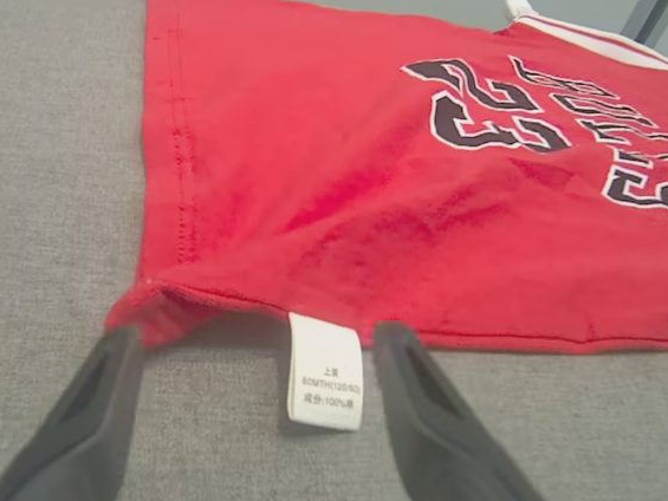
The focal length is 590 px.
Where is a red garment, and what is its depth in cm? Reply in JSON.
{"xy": [518, 188], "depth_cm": 24.4}
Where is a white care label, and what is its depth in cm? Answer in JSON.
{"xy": [323, 342], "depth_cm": 16.9}
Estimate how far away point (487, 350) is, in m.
0.20
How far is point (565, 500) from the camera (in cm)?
16.9
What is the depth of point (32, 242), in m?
0.19
